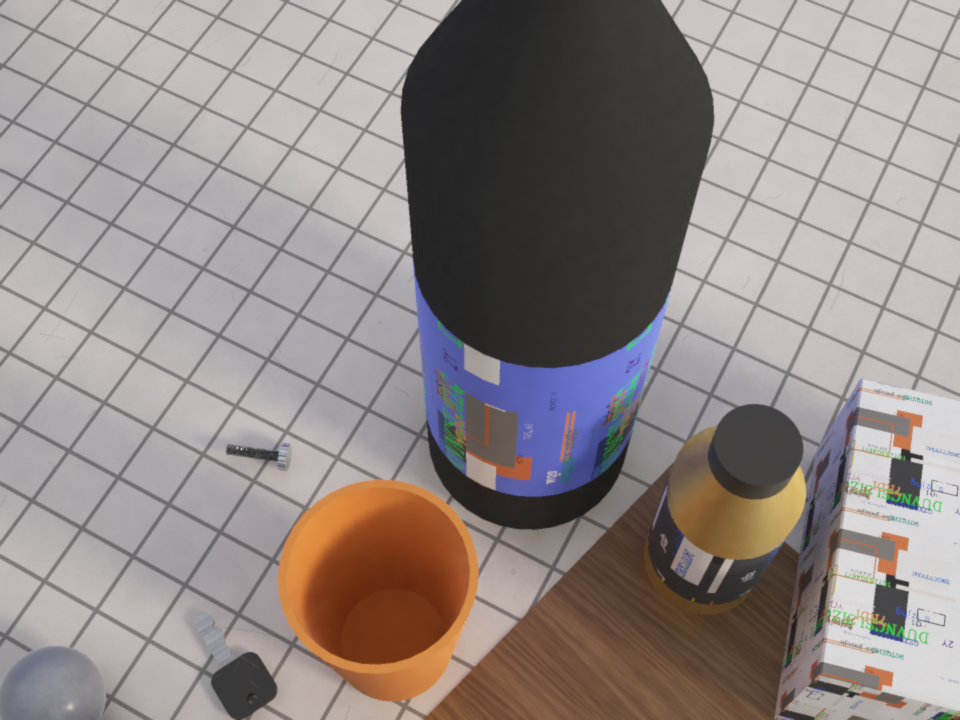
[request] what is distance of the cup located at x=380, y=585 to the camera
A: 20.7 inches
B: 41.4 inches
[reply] A
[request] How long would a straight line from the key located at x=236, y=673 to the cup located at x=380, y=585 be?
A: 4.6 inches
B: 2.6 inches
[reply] B
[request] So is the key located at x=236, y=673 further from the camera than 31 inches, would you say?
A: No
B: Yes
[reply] A
